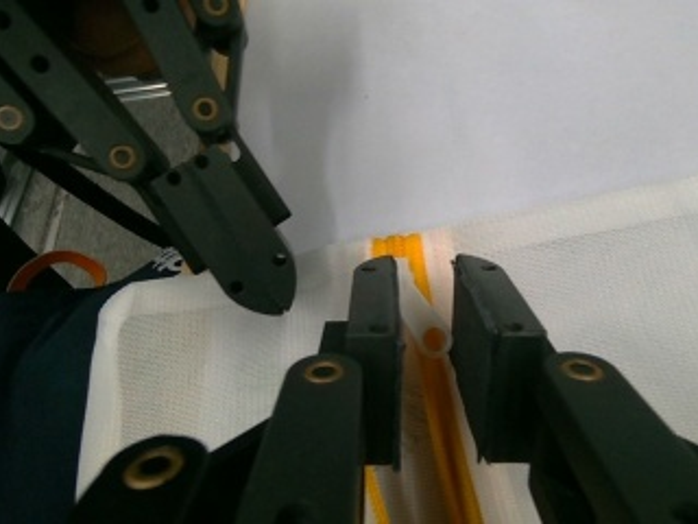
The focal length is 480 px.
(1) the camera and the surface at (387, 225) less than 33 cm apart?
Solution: yes
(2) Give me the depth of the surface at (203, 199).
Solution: 10.5 cm
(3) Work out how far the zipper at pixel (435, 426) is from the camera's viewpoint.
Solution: 9.6 cm
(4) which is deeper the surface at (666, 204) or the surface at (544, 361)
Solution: the surface at (666, 204)
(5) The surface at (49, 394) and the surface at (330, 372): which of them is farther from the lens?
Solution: the surface at (49, 394)
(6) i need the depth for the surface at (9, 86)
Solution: 10.1 cm
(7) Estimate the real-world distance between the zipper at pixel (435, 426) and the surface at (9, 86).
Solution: 11.1 cm
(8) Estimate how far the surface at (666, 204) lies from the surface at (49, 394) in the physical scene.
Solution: 22.7 cm
